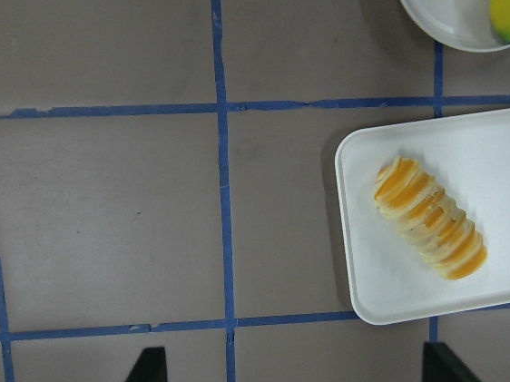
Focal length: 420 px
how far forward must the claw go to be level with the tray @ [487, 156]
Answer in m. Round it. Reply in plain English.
To be level with the tray @ [487, 156], the gripper must still advance 0.33 m.

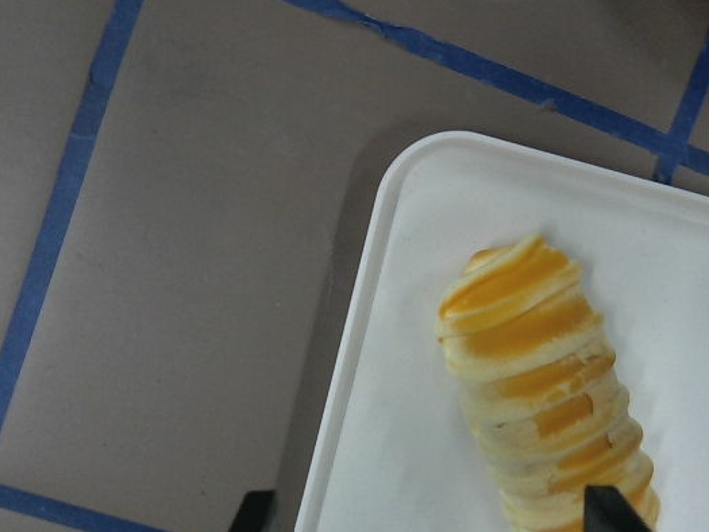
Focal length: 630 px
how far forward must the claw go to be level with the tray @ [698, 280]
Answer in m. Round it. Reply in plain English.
To be level with the tray @ [698, 280], the gripper must still advance 0.13 m.

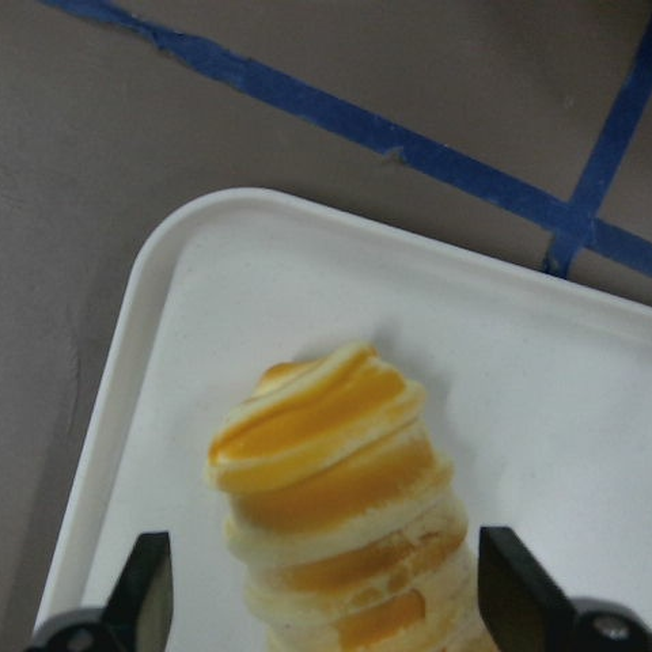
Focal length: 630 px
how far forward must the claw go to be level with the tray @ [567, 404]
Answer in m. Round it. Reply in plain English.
To be level with the tray @ [567, 404], the gripper must still advance 0.05 m.

